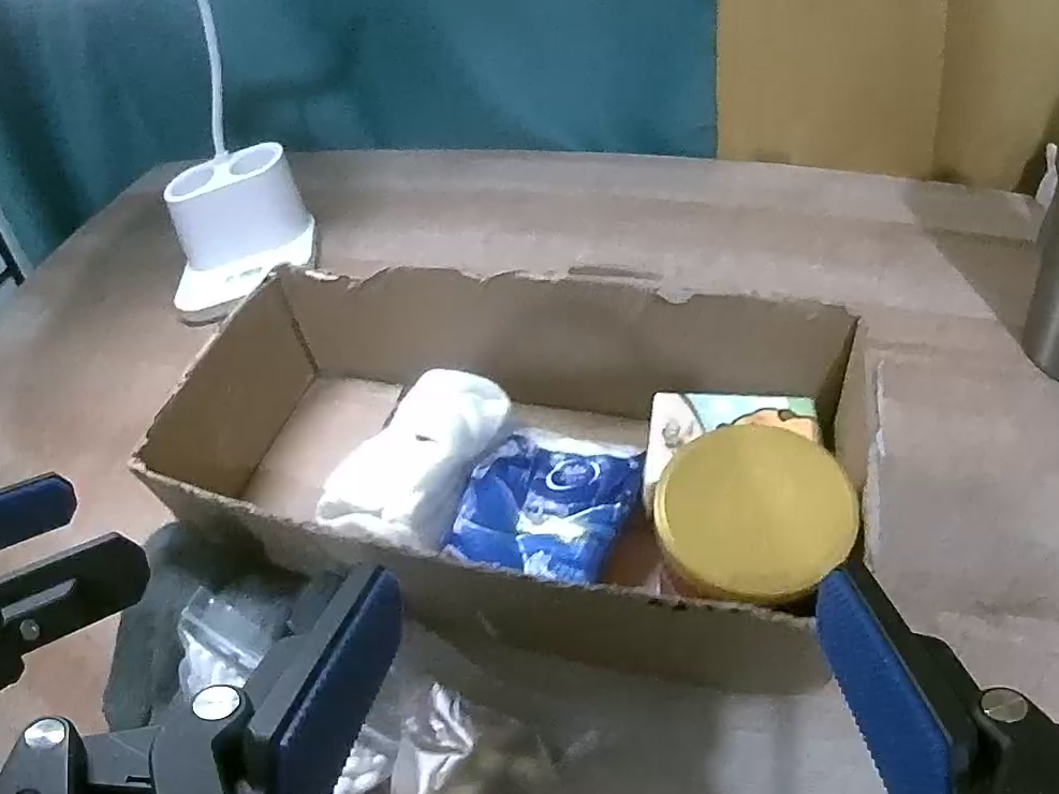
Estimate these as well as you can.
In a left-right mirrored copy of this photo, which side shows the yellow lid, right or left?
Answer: Left
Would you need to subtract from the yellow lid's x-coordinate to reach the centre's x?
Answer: Yes
